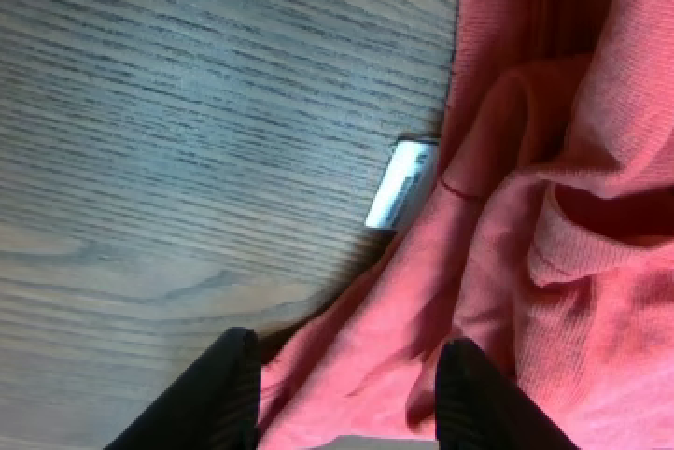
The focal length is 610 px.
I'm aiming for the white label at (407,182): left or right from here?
Right.
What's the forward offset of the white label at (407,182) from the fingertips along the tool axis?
7.0 cm.
